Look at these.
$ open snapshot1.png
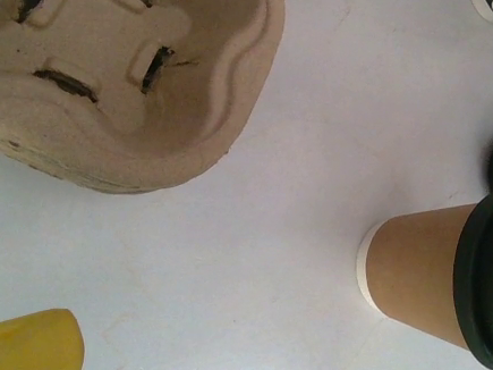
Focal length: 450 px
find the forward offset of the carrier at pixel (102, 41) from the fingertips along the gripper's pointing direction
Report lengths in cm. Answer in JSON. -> {"value_cm": 9.9}
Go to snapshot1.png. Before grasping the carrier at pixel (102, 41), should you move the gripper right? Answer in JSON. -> {"value": false}
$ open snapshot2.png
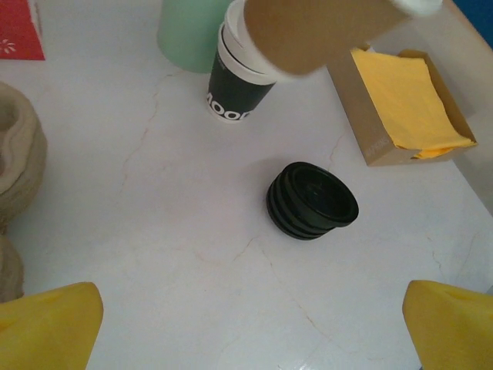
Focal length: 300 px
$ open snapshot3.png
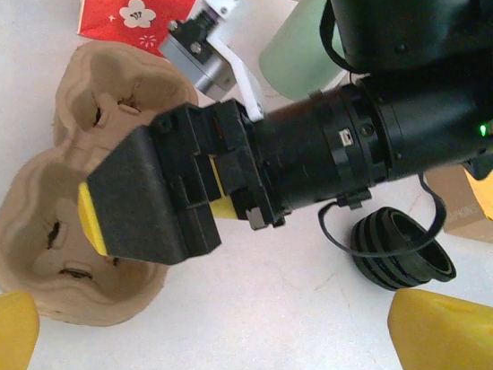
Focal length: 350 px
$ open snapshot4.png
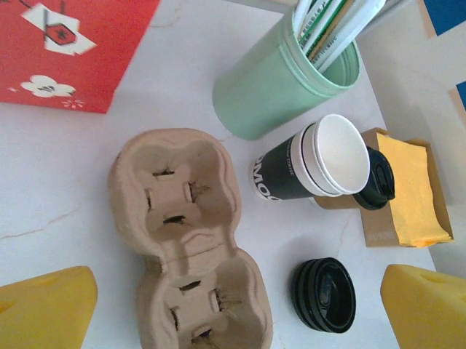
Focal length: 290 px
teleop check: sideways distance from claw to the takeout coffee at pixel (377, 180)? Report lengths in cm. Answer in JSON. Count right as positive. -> {"right_cm": 18.4}
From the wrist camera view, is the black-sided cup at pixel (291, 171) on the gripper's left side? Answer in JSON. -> {"value": false}
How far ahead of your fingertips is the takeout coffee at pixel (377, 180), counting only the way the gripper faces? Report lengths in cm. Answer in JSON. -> {"value_cm": 26.3}
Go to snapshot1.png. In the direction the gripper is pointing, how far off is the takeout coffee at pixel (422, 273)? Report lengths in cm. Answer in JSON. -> {"value_cm": 10.8}
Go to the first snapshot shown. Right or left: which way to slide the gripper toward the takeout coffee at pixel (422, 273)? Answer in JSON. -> {"value": "right"}
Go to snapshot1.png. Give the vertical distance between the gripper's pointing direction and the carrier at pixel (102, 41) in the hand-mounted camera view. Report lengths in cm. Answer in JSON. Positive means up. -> {"up_cm": 4.2}
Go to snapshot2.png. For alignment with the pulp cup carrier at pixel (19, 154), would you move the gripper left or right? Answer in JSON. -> {"value": "left"}
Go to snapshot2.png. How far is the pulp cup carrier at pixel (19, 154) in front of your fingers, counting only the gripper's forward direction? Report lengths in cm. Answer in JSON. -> {"value_cm": 13.5}
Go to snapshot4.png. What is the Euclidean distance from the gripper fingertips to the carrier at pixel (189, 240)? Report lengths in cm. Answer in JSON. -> {"value_cm": 15.0}
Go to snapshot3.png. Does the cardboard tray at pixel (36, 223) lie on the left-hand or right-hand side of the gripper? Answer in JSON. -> {"value": "left"}
